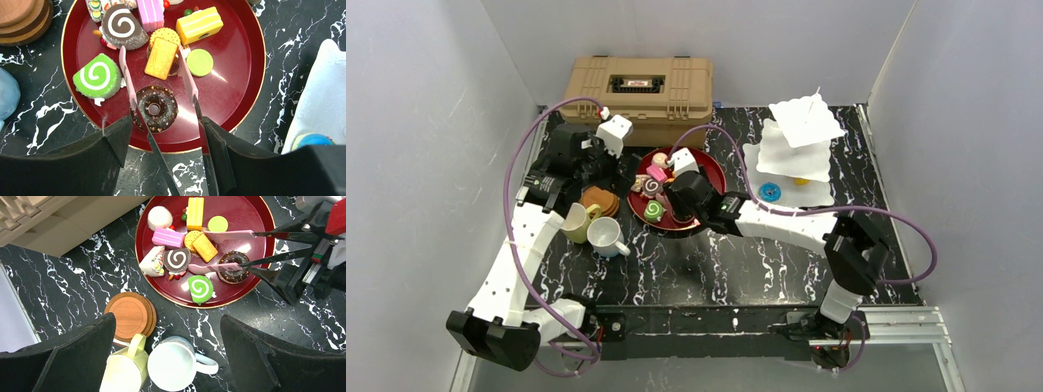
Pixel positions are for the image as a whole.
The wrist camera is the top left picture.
Q: Not the length, the width: how wide is the yellow cake slice near (x=199, y=24)? Answer in a sentence.
A: It's about 4.1 centimetres across.
Q: How much jaw opening does the brown swirl roll near (x=122, y=26) require? Answer in a sentence.
A: I'd say 5.3 centimetres.
Q: Ignore everything else; how wide is the green swirl roll near (x=97, y=76)? Tell me briefly.
A: Around 5.8 centimetres, I'd say.
